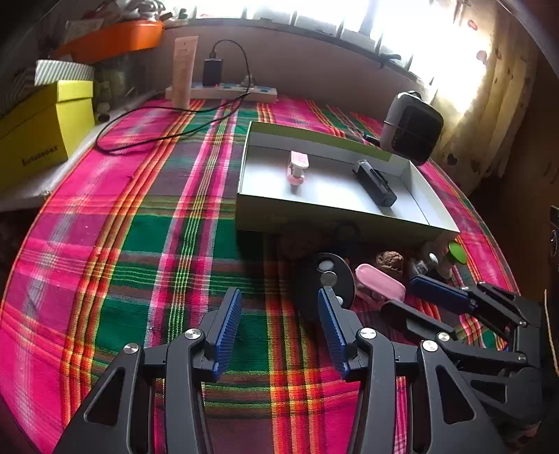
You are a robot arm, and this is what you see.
what depth is the surface at (387, 240) at
Use centimeters. Round it. Tell me briefly.
I'd say 18 cm.
what depth is the surface at (335, 217) at
Use centimeters. Round it. Tell me briefly.
I'd say 16 cm.
what depth is the surface at (364, 240) at
Use centimeters. Round it. Tell me briefly.
I'd say 18 cm.
what depth is the surface at (174, 327) at
Use centimeters. Round it. Tell me briefly.
I'd say 11 cm.
what depth is the surface at (413, 313) at
Use centimeters. Round it. Tell me briefly.
I'd say 11 cm.
what depth is the surface at (289, 263) at
Use centimeters. Round it. Tell me briefly.
I'd say 16 cm.
In three-dimensional space, how far apart are the surface at (335, 217) and the surface at (288, 61) in centimeters? Round it. Tell me briefly.
That's roughly 56 cm.
